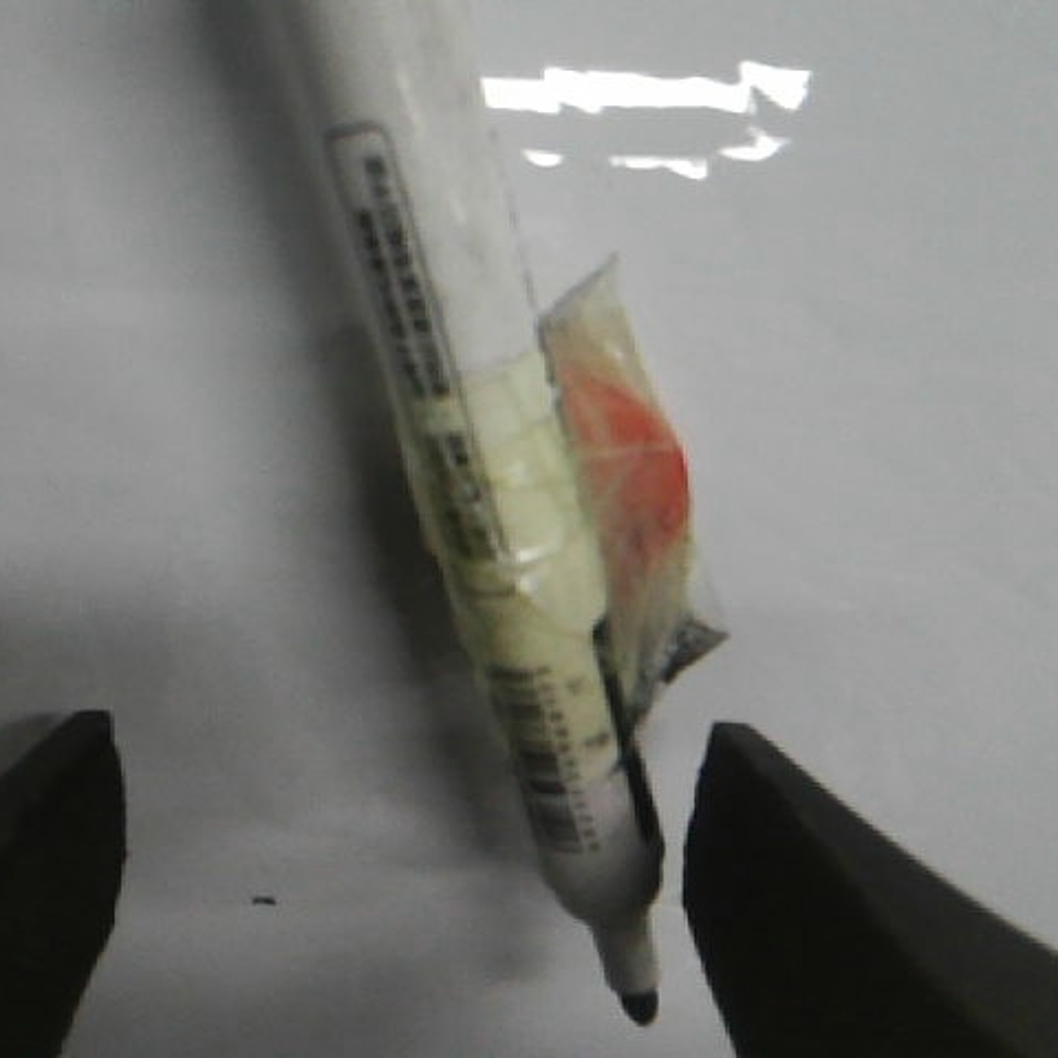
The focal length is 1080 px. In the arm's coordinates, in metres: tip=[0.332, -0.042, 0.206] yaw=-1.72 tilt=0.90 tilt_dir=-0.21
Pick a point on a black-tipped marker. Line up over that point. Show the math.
Black-tipped marker: at (642, 1003)
Where the gripper would land: (385, 861)
Offset right in the picture ≈ 0.030 m
Offset up in the picture ≈ -0.018 m
Picture right, in the arm's axes = (cos(yaw), sin(yaw)) = (cos(-1.72), sin(-1.72)) = (-0.149, -0.989)
Picture up, in the arm's axes = (-sin(yaw), cos(yaw)) = (0.989, -0.149)
Move = offset right × picture right + offset up × picture up = 0.030 × (-0.149, -0.989) + (-0.018) × (0.989, -0.149) = (-0.022, -0.027) m
Target = tip + move = (0.332, -0.042) + (-0.022, -0.027) = (0.310, -0.069) m
Distance to move = √((-0.022)² + (-0.027)²) = 0.035 m
Lined up before moving (within 0.02 m)? 0.035 ≥ 0.02, so no
